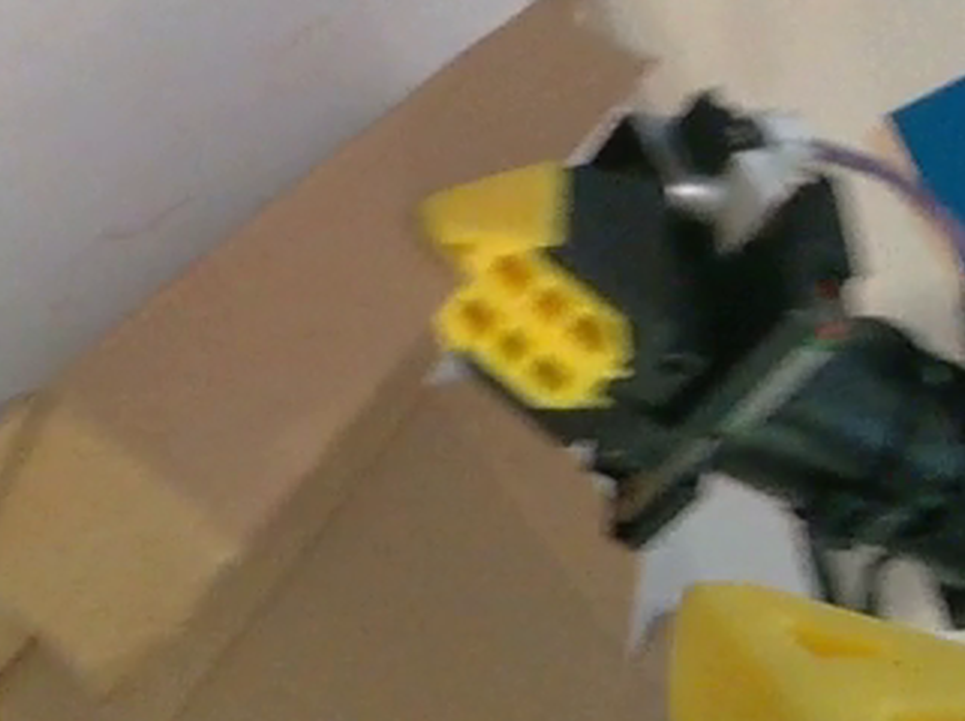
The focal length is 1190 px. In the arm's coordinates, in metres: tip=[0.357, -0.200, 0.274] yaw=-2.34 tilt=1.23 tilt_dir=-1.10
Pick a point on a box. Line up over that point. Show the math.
Box: at (341, 602)
Spot straight below the gripper: left of the image
Error right in the image ≈ 0.230 m
Error up in the image ≈ 0.120 m
Image right, in the arm's axes = (cos(yaw), sin(yaw)) = (cos(-2.34), sin(-2.34)) = (-0.696, -0.718)
Image up, in the arm's axes = (-sin(yaw), cos(yaw)) = (0.718, -0.696)
Move = error right * image right + error up * image up = 0.230 * (-0.696, -0.718) + 0.120 * (0.718, -0.696) = (-0.074, -0.249) m
Goal = tip + move = (0.357, -0.200) + (-0.074, -0.249) = (0.283, -0.449) m
Length of the move = sqrt((-0.074)^2 + (-0.249)^2) = 0.260 m
Already lined up (within 0.02 m)? 0.260 >= 0.02, so no
